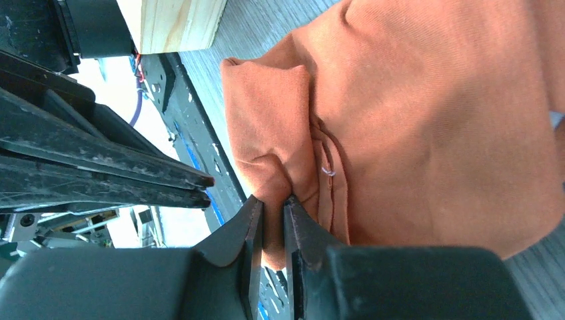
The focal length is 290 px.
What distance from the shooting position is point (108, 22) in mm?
287

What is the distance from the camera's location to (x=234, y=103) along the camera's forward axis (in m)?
0.125

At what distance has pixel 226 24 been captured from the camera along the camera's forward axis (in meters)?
0.180

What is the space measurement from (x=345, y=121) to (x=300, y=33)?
41mm

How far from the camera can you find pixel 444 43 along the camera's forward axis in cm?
7.7

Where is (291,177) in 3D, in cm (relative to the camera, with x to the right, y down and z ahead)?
(0.6, 0.6, 12.8)

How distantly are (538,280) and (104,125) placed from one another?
6.83 inches

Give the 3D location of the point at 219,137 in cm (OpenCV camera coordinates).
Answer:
(-4.9, -2.1, 23.7)

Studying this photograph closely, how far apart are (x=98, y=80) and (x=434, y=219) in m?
0.592

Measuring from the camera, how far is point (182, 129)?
30.7 centimetres

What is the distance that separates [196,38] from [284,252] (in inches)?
5.76

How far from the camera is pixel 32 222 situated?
133mm

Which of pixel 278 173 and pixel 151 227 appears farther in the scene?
pixel 151 227

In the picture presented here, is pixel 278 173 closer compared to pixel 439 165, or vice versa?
pixel 439 165

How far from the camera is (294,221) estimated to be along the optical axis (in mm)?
101

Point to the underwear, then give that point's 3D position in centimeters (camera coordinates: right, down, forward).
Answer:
[434, 120], at (4.7, -1.3, 8.7)

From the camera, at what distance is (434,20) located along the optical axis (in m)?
0.076

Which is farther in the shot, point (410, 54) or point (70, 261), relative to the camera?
point (410, 54)
